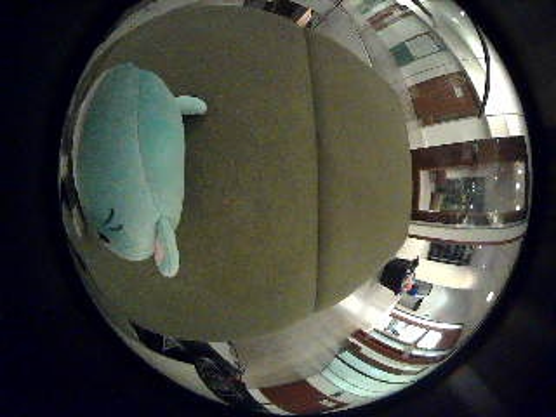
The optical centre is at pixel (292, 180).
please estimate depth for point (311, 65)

Approximately 206mm.

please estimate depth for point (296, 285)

Approximately 167mm.

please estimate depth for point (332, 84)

Approximately 227mm.

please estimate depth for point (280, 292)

Approximately 153mm.

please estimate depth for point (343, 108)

Approximately 234mm.

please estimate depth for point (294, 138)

Approximately 178mm.

